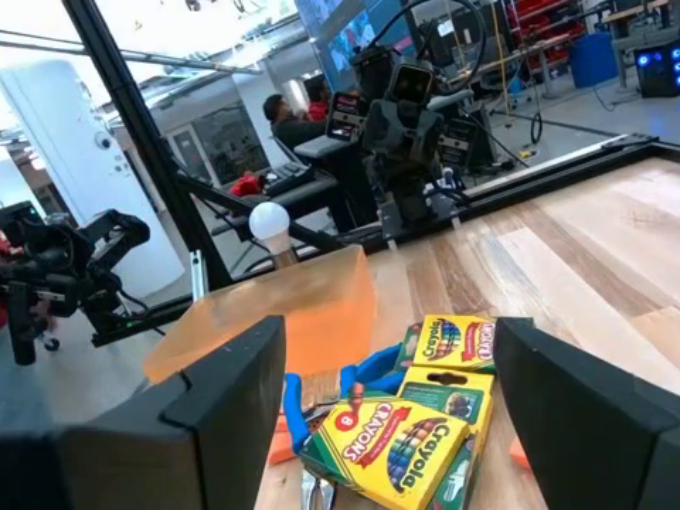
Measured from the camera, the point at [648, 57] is 426.6 centimetres away.
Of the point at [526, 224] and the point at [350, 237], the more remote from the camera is the point at [350, 237].
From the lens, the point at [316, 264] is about 63.2 centimetres away.
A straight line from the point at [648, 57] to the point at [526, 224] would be 485.8 centimetres long.
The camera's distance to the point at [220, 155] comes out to 508.2 centimetres.
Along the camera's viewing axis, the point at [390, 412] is 32.9 centimetres out.
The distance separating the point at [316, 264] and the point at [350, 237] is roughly 18.9 centimetres.
